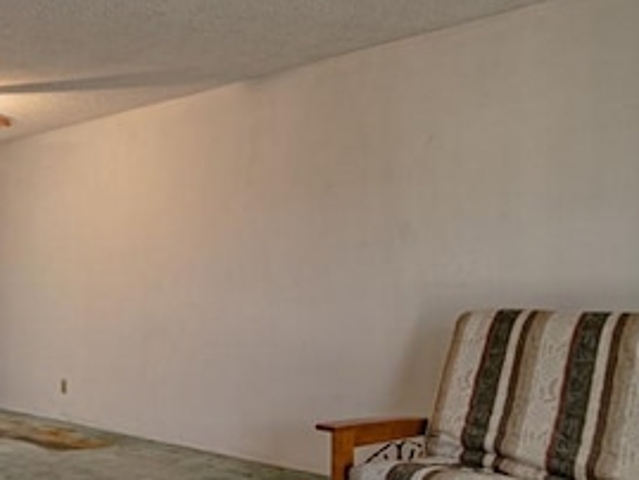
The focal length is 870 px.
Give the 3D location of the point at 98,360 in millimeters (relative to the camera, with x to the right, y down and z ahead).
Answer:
(-1595, 861, 6151)

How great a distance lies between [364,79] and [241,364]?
1744mm

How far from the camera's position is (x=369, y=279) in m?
4.58

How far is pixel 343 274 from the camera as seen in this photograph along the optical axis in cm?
469

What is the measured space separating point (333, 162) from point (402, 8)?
0.99 metres

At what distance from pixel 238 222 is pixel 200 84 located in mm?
838

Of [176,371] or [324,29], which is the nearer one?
[324,29]

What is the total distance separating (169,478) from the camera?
4567mm

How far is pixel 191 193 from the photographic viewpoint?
5545 mm

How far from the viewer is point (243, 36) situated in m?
4.32

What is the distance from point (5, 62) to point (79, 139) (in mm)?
1853

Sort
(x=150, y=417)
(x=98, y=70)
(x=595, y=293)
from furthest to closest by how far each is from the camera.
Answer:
(x=150, y=417) → (x=98, y=70) → (x=595, y=293)

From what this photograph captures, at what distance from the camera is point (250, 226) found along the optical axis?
17.0ft

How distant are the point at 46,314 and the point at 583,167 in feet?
13.9

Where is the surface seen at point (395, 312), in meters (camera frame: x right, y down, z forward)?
(0.36, 0.37, 4.48)

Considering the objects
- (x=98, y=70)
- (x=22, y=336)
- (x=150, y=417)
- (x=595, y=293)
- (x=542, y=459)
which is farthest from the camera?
(x=22, y=336)

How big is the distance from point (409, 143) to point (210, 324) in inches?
66.9

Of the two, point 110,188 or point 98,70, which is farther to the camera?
point 110,188

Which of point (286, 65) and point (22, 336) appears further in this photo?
point (22, 336)

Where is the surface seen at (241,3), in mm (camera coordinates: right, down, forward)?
(-346, -976, 3828)

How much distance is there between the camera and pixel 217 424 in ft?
17.4

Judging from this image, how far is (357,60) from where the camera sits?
472cm

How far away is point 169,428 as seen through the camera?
5600 millimetres
